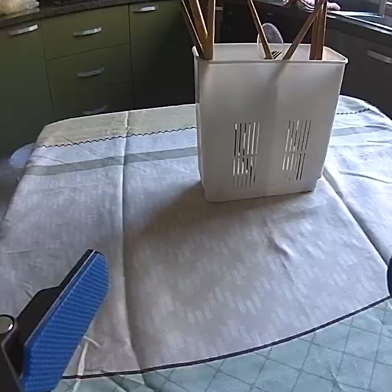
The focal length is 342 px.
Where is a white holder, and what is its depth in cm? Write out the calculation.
Location: (271, 124)
Edge pixels: (196, 122), (333, 122)
Apparent size = 333 - 196 = 137 px
Physical size ≈ 13.8 cm
Depth = focal length × physical size / apparent size = 342 × 13.8 / 137 = 34.4 cm
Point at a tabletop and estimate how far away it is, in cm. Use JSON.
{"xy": [195, 268], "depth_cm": 29.0}
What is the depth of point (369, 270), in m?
0.295
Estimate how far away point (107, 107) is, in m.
1.769
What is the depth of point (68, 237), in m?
0.304
